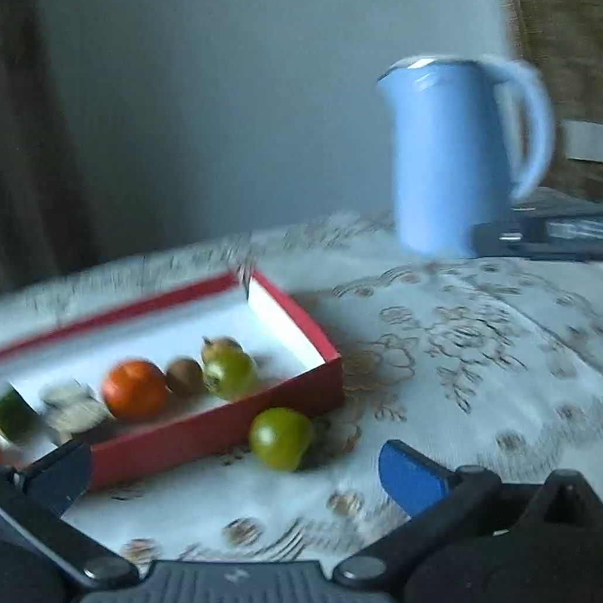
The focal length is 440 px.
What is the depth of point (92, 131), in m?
1.12
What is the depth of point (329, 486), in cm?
20.8
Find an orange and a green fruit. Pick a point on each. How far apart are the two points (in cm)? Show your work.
Orange: pixel (136, 384), depth ~ 27.2 cm
Green fruit: pixel (282, 434), depth ~ 21.3 cm
Offset across the image ~ 8.9 cm
Depth offset = 27.2 - 21.3 = 5.9 cm
Distance = sqrt(offset across the image**2 + depth offset**2) = sqrt(8.9**2 + 5.9**2) = 10.7 cm
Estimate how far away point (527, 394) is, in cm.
23.0
